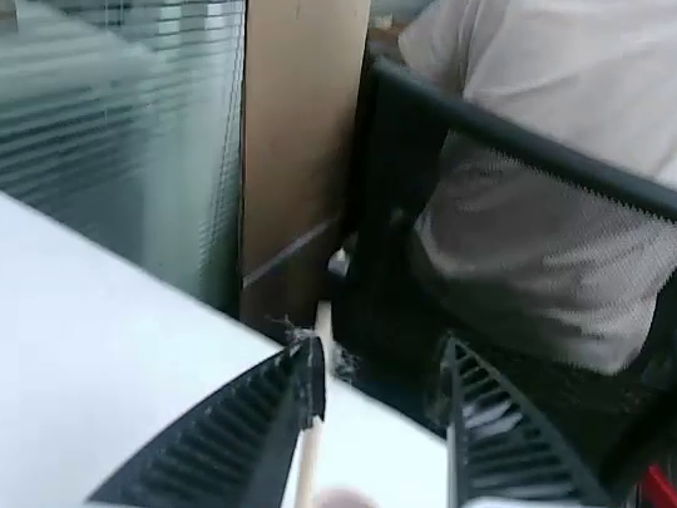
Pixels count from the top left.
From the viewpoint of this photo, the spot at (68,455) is 37.3 cm away.
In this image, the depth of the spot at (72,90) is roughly 88.7 cm.
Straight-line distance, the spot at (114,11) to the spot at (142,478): 96.0 cm.
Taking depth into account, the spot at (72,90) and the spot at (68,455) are 68.2 cm apart.
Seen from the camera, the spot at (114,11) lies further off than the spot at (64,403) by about 49.0 cm.
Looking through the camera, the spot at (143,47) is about 95.4 cm away.
